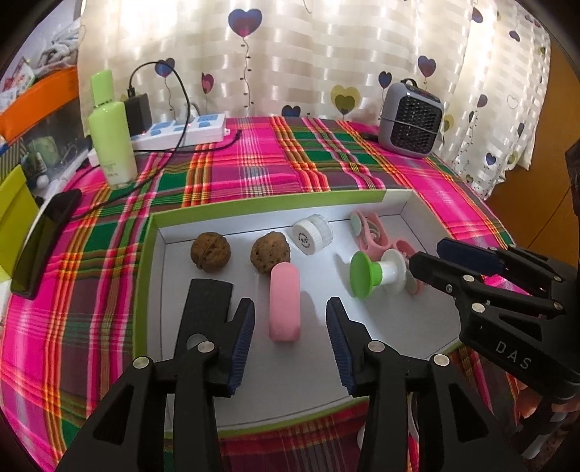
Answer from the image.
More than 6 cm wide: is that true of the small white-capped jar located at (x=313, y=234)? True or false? false
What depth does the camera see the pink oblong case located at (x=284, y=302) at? ~12.3 cm
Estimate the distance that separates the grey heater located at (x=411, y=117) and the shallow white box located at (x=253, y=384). ~40.5 cm
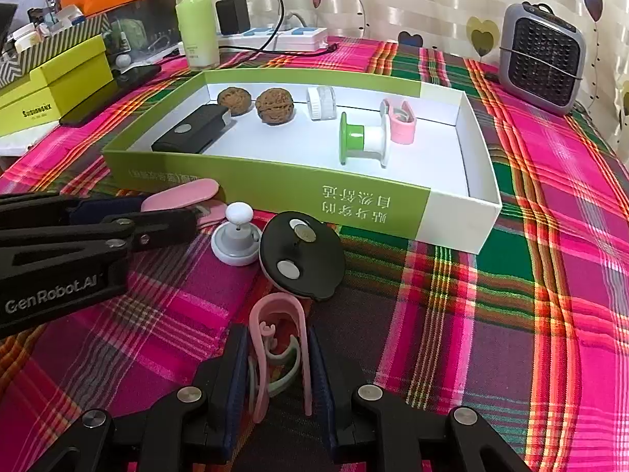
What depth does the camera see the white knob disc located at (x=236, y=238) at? ~14.3 cm
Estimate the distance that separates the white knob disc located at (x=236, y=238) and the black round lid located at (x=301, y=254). ~3.0 cm
